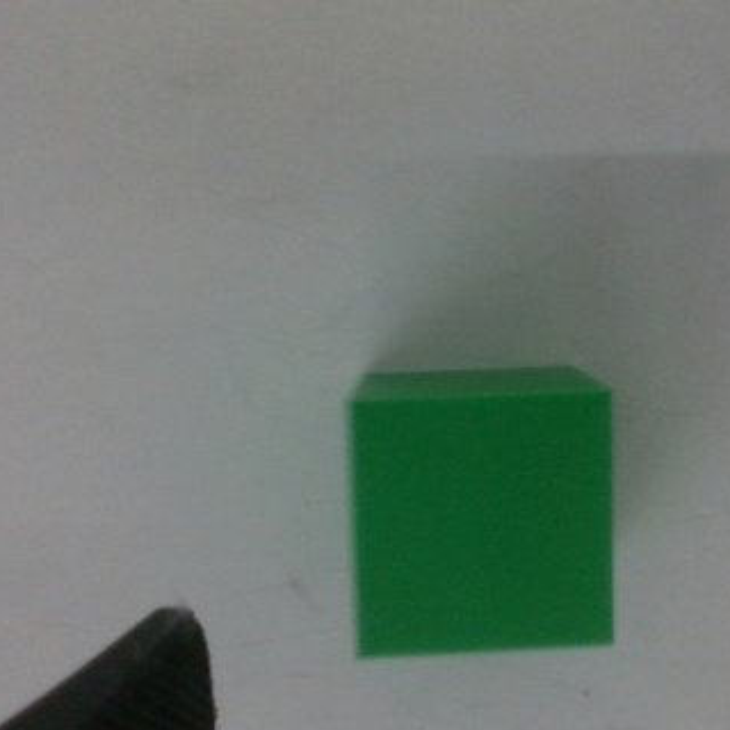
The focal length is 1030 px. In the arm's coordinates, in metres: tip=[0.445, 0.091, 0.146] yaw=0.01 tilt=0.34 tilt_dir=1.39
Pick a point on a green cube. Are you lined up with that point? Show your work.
Green cube: at (482, 512)
Going straight down, the gripper lands at: (467, 572)
Offset right in the picture ~ 0.003 m
Offset up in the picture ~ 0.012 m
Picture right, in the arm's axes = (cos(yaw), sin(yaw)) = (cos(0.01), sin(0.01)) = (1.000, 0.010)
Picture up, in the arm's axes = (-sin(yaw), cos(yaw)) = (-0.010, 1.000)
Move = offset right * picture right + offset up * picture up = 0.003 * (1.000, 0.010) + 0.012 * (-0.010, 1.000) = (0.003, 0.012) m
Goal = tip + move = (0.445, 0.091) + (0.003, 0.012) = (0.448, 0.103) m
Length of the move = sqrt(0.003**2 + 0.012**2) = 0.012 m
Lined up (within 0.02 m)? 0.012 < 0.02, so yes
